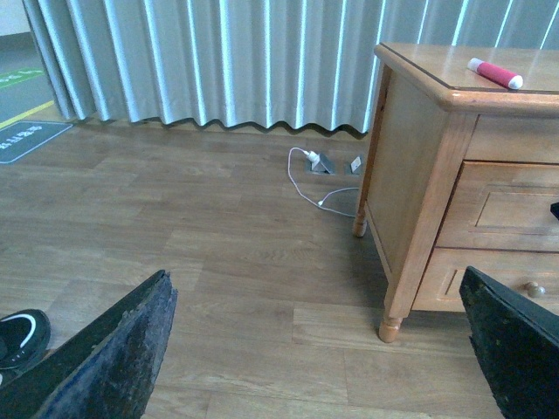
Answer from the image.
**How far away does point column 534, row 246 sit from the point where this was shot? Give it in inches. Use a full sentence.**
In this image, the depth of point column 534, row 246 is roughly 21.5 inches.

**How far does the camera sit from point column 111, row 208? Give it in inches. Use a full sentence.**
The estimated depth of point column 111, row 208 from the camera is 44.5 inches.

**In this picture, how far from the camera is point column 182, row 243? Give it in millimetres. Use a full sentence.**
From where the picture was taken, point column 182, row 243 is about 989 millimetres away.

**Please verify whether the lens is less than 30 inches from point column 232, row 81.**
Nope.

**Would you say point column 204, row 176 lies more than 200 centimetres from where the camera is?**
Nope.

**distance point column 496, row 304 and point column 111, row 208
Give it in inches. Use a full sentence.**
The distance of point column 496, row 304 from point column 111, row 208 is about 47.5 inches.

